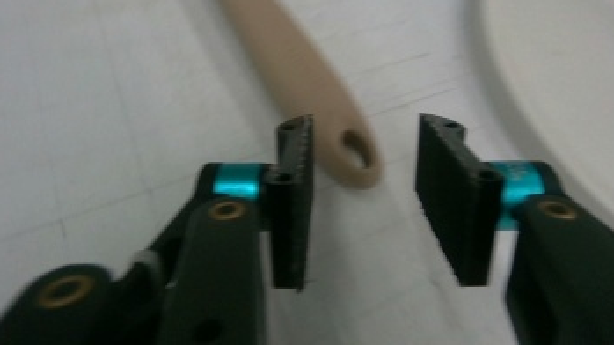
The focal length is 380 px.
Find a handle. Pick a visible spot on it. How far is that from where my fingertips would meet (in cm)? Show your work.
Where the fingertips would meet: at (356, 155), depth ≈ 11.2 cm
Handle: at (307, 90), depth ≈ 12.8 cm
Forward = object depth − fingertip depth = 12.8 − 11.2 = 1.6 cm
Right of the fingertips ≈ -1.5 cm
Down from the fingertips ≈ -2.1 cm
Distance = √(forward² + right² + down²) = √(1.6² + (-1.5)² + (-2.1)²) = 3.0 cm
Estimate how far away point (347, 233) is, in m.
0.120
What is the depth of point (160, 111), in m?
0.129
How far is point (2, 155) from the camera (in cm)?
11.2
